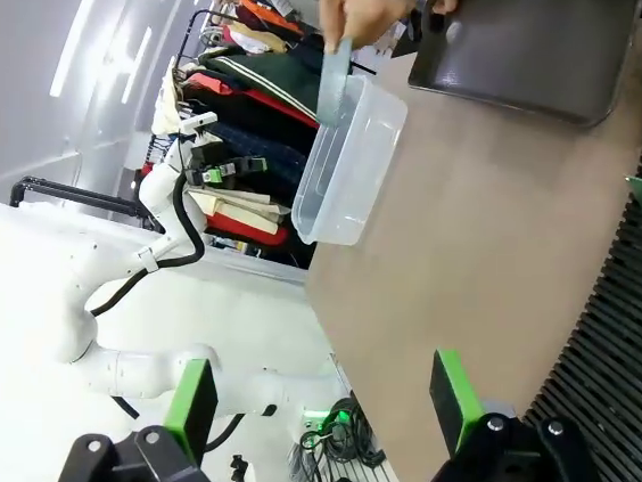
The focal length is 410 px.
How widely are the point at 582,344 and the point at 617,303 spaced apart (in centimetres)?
4.6

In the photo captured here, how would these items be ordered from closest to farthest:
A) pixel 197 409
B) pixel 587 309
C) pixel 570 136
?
pixel 197 409
pixel 587 309
pixel 570 136

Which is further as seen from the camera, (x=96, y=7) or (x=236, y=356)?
(x=96, y=7)

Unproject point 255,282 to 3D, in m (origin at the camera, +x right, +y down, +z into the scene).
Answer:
(-0.344, 0.215, 2.134)

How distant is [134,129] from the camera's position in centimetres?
606.6

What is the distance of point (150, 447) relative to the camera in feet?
0.290

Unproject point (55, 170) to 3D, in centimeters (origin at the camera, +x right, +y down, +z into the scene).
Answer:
(-248.0, -66.7, 323.7)

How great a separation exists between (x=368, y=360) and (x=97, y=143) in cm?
489.3

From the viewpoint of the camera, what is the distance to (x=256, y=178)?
2003 mm

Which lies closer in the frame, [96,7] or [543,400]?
[543,400]

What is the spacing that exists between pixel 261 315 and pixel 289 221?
0.507 metres

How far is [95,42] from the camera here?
3.113 m

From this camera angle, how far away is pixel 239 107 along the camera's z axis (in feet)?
5.922

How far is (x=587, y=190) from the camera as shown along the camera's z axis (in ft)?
1.052

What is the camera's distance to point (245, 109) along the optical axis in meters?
1.815

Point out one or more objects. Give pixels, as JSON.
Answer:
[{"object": "PCB", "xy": [335, 78]}]

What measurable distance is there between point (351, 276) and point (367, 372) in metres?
0.214

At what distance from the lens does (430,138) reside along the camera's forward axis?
0.629 m
